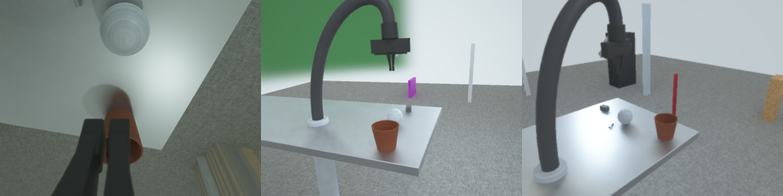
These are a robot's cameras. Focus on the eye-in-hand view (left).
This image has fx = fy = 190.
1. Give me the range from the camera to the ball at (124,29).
around 0.217 m
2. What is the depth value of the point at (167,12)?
around 0.266 m
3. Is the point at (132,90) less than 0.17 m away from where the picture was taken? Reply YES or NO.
NO
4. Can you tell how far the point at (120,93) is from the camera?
around 0.353 m
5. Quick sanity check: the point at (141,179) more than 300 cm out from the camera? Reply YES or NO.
NO
